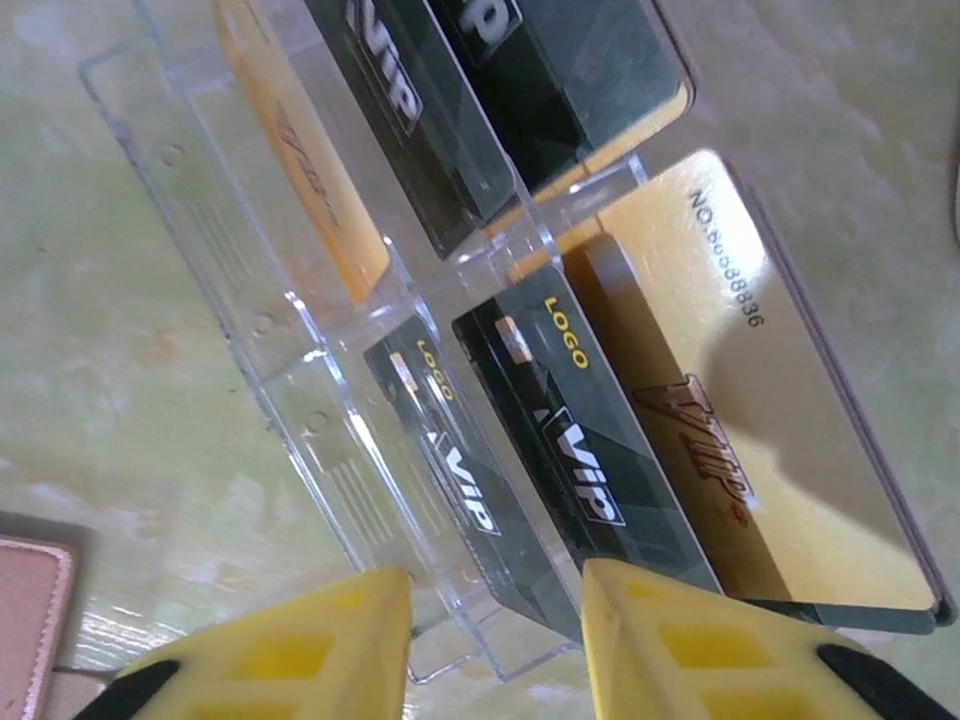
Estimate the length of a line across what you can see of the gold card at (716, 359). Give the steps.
True size ≈ 8.5 cm
Edges: (633, 192), (839, 604)
Apparent size = √((839 − 633)² + (604 − 192)²) = 461 px
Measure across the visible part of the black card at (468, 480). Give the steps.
True size ≈ 8.4 cm
Edges: (390, 333), (544, 624)
Apparent size = √((544 − 390)² + (624 − 333)²) = 329 px
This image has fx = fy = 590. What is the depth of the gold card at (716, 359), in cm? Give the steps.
Distance = focal length × true size ÷ apparent size = 590 × 8.5 ÷ 461 = 10.9 cm
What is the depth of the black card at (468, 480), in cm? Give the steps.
Distance = focal length × true size ÷ apparent size = 590 × 8.4 ÷ 329 = 15.1 cm
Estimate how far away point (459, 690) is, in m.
0.202
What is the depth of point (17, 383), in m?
0.184
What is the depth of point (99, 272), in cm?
18.7
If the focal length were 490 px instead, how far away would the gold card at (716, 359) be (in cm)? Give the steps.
Distance = focal length × true size ÷ apparent size = 490 × 8.5 ÷ 461 = 9.0 cm
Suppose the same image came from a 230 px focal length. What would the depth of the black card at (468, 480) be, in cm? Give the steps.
Distance = focal length × true size ÷ apparent size = 230 × 8.4 ÷ 329 = 5.9 cm
